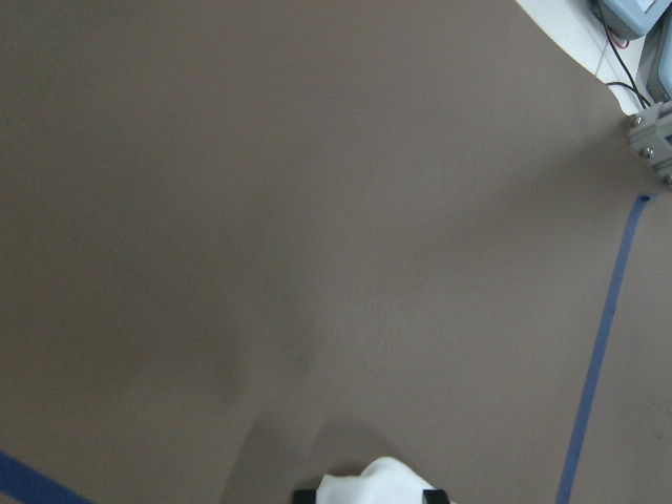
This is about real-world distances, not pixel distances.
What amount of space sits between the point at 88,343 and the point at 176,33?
0.149 m

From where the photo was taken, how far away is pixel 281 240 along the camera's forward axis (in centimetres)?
23.2

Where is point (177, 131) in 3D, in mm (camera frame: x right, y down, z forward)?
(-72, -56, 222)

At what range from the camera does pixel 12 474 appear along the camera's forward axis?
166 millimetres

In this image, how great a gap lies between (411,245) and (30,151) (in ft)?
0.594

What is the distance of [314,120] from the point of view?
258 millimetres

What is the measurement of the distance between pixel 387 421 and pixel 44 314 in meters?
0.155

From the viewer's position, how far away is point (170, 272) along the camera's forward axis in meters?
0.206

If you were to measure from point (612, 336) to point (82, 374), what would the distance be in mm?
312

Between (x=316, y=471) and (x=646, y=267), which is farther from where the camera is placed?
(x=646, y=267)

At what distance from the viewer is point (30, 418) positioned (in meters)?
0.172

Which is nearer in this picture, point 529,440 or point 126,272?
point 126,272

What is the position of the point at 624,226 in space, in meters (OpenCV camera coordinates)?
(0.212, -0.021, 0.359)

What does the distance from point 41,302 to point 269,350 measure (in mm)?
91

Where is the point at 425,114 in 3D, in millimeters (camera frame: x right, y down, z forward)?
(54, -85, 295)

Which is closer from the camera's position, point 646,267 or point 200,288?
point 200,288

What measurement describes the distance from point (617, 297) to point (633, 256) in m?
0.042

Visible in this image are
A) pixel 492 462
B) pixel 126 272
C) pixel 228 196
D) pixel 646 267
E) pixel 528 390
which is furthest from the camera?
pixel 646 267

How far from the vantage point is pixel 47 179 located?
0.193m

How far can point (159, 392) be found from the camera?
0.633 ft

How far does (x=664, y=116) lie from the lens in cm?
35.6

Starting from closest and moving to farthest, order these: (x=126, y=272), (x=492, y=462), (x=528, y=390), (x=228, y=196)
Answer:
(x=126, y=272) < (x=228, y=196) < (x=492, y=462) < (x=528, y=390)

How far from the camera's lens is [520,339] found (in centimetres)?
28.6
